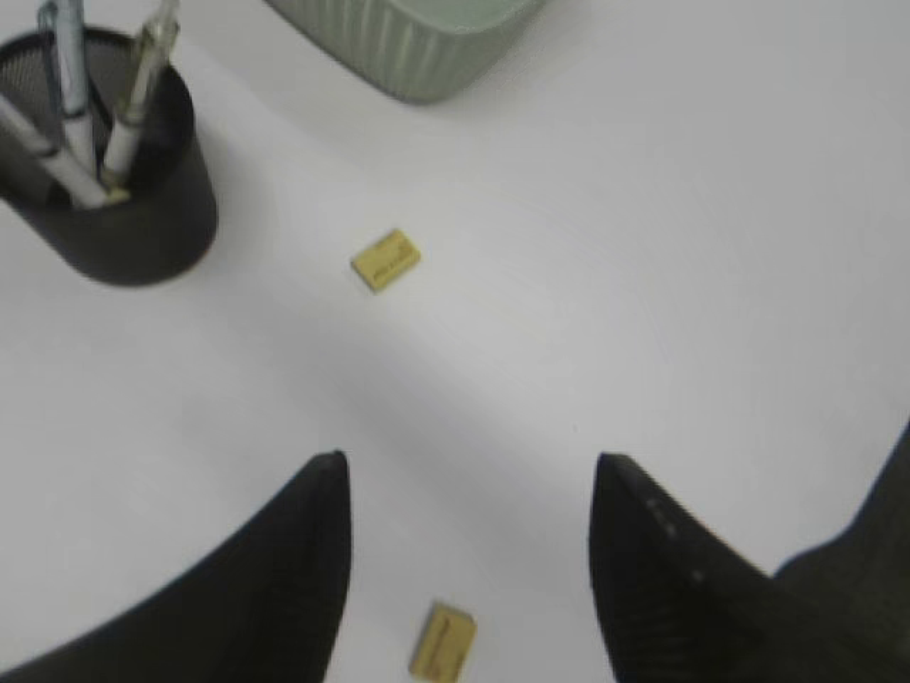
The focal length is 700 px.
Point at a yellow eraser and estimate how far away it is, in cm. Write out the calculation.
Pixel: (393, 255)
Endpoints: (363, 277), (410, 241)
Size in the image = √((410 - 363)² + (277 - 241)²) = 59 px
True size ≈ 3.3 cm
Distance from the camera = focal length · true size / size in the image = 700 · 3.3 / 59 = 39.2 cm
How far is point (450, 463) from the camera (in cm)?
35.6
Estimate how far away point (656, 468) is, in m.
0.381
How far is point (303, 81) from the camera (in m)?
0.390
